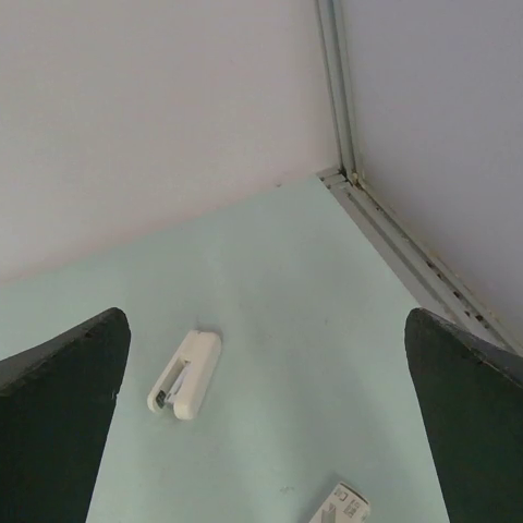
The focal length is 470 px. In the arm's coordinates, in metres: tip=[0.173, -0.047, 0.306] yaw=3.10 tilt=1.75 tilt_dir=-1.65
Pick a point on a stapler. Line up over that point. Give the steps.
Stapler: at (185, 374)
Where the gripper would land: below the picture
Offset right in the picture ≈ -0.160 m
Offset up in the picture ≈ 0.209 m
Picture right, in the arm's axes = (cos(yaw), sin(yaw)) = (cos(3.10), sin(3.10)) = (-0.999, 0.042)
Picture up, in the arm's axes = (-sin(yaw), cos(yaw)) = (-0.042, -0.999)
Move = offset right × picture right + offset up × picture up = -0.160 × (-0.999, 0.042) + 0.209 × (-0.042, -0.999) = (0.151, -0.216) m
Target = tip + move = (0.173, -0.047) + (0.151, -0.216) = (0.324, -0.263) m
Length of the move = √(0.151² + (-0.216)²) = 0.264 m
Already lined up (within 0.02 m)? 0.264 ≥ 0.02, so no
